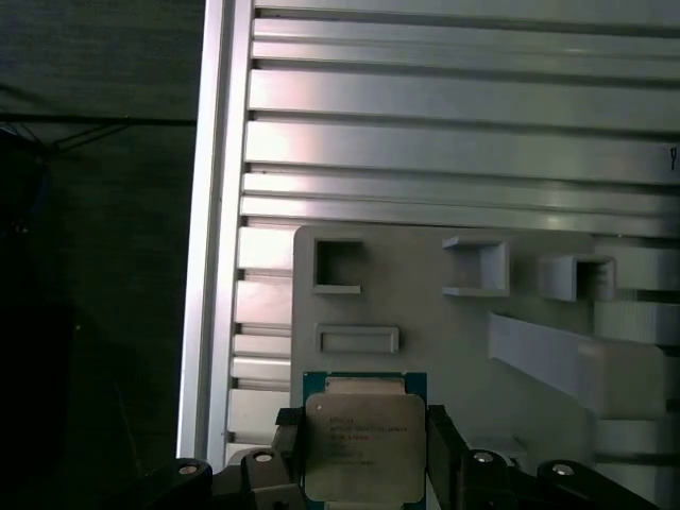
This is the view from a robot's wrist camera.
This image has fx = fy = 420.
From the lens, the cpu at column 361, row 447 is about 14.8cm away.
The estimated depth of the grey holder block at column 537, row 350 from the camera is 23.1cm.
From where the picture was taken, the spot at pixel column 532, row 55 is about 31.6cm away.
In camera coordinates, the spot at pixel column 423, row 24 has a depth of 31.9cm.
In this image, the depth of the spot at pixel column 188, row 316 is roughly 31.1cm.
The distance from the camera to the spot at pixel column 506, row 194 comes out to 31.3cm.
